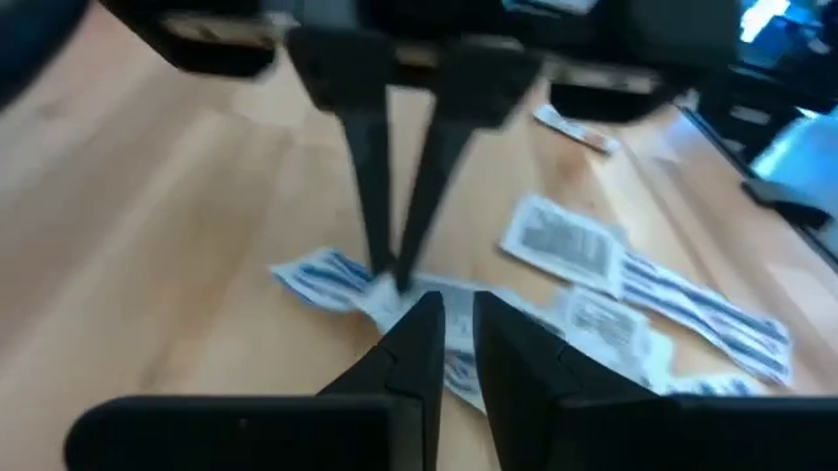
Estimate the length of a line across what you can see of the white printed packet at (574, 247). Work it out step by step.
Actual size ≈ 5.7 cm
Opposite edges: (512, 219), (621, 269)
Size in the image = √((621 − 512)² + (269 − 219)²) = 120 px
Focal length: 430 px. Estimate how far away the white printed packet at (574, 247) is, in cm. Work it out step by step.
Depth = focal length × actual size ÷ size in the image = 430 × 5.7 ÷ 120 = 20.4 cm
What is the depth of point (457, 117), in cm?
14.2
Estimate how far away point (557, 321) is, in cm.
16.7
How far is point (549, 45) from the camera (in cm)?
12.8
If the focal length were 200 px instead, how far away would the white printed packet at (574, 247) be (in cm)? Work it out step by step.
Depth = focal length × actual size ÷ size in the image = 200 × 5.7 ÷ 120 = 9.5 cm
